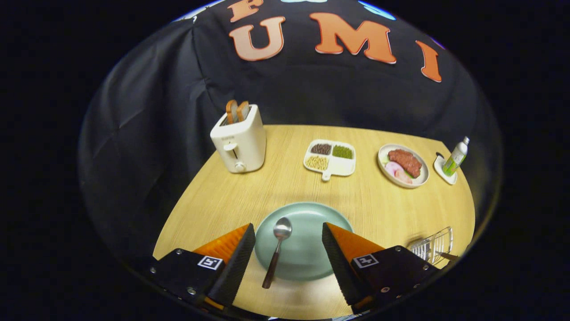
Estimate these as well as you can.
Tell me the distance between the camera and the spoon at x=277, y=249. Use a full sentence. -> Looking through the camera, the spoon at x=277, y=249 is about 24.1 centimeters away.
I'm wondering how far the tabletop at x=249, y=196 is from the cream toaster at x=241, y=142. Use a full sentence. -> Taking depth into account, the cream toaster at x=241, y=142 and the tabletop at x=249, y=196 are 16.5 centimeters apart.
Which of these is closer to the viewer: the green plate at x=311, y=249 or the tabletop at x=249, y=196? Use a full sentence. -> Comparing how far the green plate at x=311, y=249 and the tabletop at x=249, y=196 are from the camera, the nearer is the green plate.
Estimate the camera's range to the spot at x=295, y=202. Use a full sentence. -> From the viewpoint of this photo, the spot at x=295, y=202 is 35.0 centimeters away.
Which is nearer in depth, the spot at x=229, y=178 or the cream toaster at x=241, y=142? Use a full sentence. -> In this photo, of the spot at x=229, y=178 and the cream toaster at x=241, y=142, the one closer to the camera is the cream toaster at x=241, y=142.
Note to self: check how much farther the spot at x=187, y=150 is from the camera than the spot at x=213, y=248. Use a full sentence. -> The front-to-back separation from the spot at x=213, y=248 back to the spot at x=187, y=150 is 67.8 centimeters.
